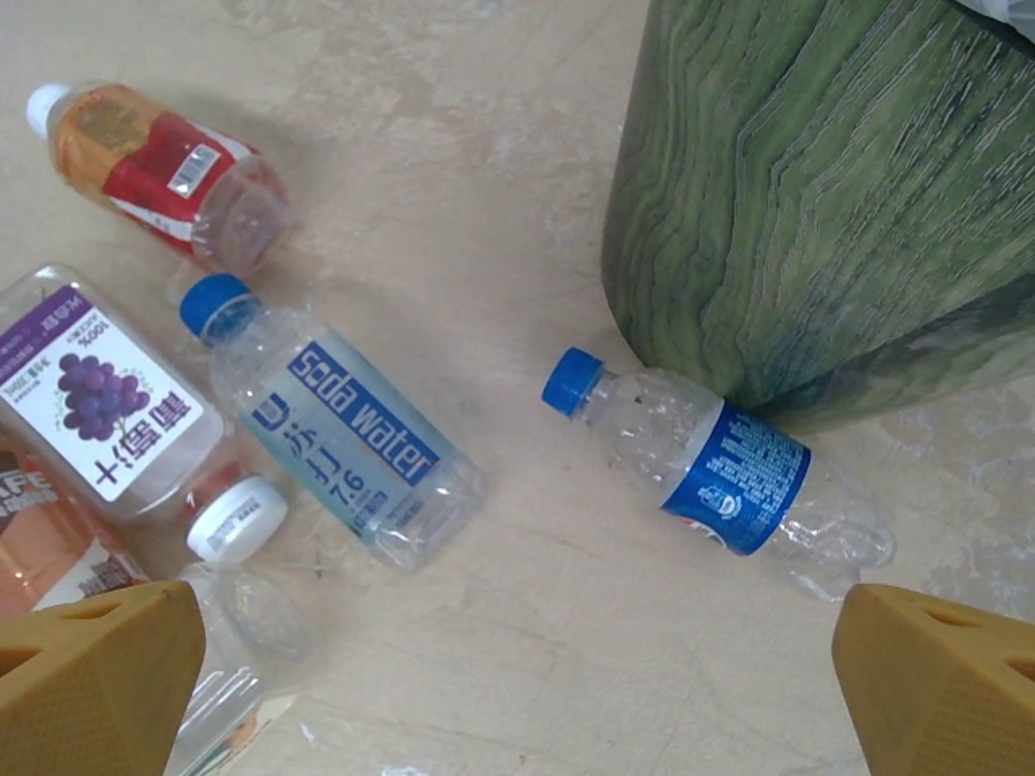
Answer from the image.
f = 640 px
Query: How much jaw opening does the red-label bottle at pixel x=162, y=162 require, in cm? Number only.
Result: 5.3
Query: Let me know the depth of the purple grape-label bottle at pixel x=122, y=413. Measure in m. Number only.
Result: 0.269
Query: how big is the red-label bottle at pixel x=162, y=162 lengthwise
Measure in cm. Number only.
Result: 13.9
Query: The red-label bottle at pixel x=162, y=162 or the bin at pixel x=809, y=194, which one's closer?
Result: bin
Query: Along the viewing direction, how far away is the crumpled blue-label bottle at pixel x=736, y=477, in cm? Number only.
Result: 25.7
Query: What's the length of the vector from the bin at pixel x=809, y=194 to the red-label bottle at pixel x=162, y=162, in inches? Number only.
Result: 10.5
